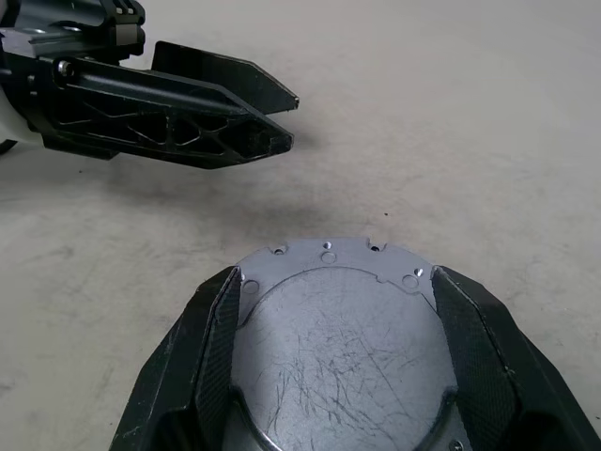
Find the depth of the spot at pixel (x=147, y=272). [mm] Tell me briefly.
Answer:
That's 151 mm.
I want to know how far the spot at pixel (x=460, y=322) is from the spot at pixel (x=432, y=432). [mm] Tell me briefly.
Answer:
Estimated: 25 mm.
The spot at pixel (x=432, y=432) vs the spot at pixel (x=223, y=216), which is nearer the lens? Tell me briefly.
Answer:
The spot at pixel (x=432, y=432), it seems.
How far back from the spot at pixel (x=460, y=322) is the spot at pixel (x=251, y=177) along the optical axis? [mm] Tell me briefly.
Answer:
That's about 108 mm.
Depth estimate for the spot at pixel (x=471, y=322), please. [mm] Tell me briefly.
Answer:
Depth: 82 mm.
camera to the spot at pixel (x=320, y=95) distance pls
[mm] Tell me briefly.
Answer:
The depth is 251 mm.
